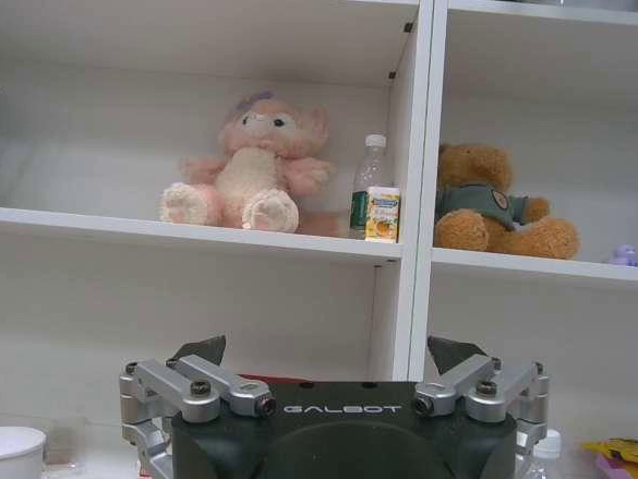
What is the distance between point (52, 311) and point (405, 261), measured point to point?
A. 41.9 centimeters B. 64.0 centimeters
B. 64.0 centimeters
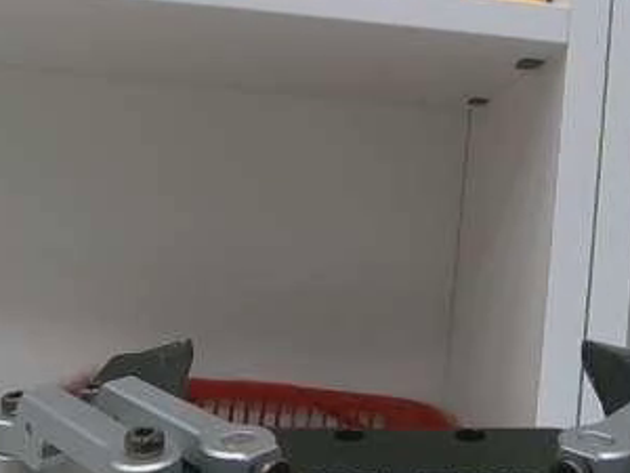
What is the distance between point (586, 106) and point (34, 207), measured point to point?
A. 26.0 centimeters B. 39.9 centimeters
B. 39.9 centimeters
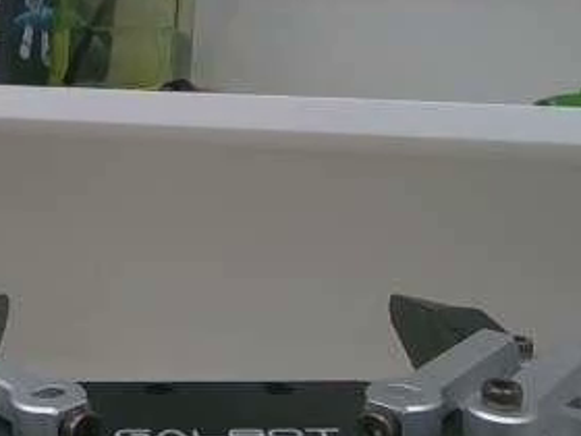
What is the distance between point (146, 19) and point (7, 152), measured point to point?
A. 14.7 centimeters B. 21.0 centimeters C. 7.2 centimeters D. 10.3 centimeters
B. 21.0 centimeters
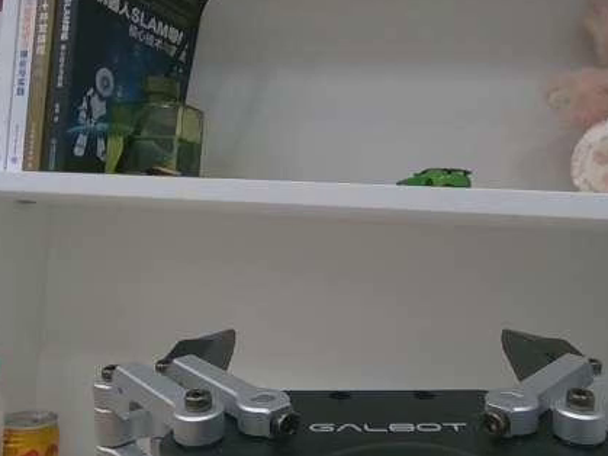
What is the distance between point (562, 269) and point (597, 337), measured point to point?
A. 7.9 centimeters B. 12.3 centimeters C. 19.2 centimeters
A. 7.9 centimeters
